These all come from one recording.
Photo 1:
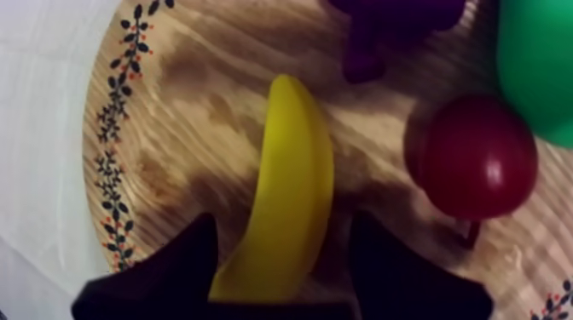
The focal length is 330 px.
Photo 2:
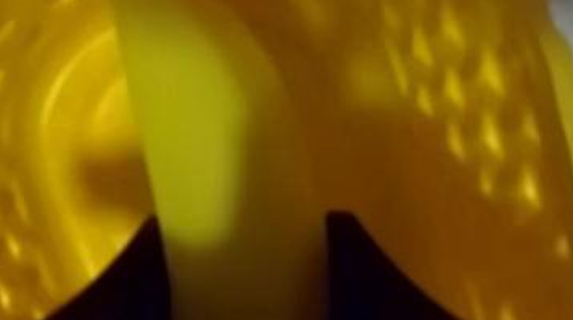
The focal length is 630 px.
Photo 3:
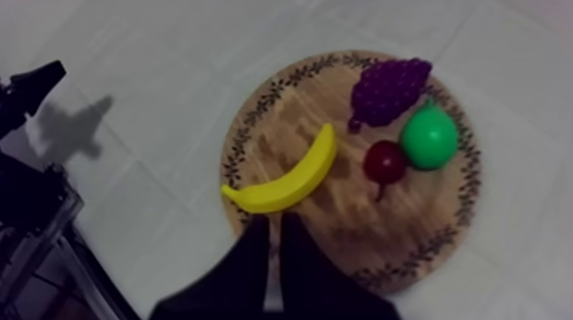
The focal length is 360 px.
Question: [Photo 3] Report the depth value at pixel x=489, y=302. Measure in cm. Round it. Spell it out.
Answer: thirty-two centimetres

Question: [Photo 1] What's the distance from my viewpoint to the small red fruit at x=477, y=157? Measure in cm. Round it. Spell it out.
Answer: ten centimetres

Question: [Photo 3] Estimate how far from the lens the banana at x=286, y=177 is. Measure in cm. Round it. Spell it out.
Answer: thirty-eight centimetres

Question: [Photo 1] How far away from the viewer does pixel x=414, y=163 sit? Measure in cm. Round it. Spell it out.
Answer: fourteen centimetres

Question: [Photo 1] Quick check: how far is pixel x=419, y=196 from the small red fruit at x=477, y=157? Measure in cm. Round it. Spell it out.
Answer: five centimetres

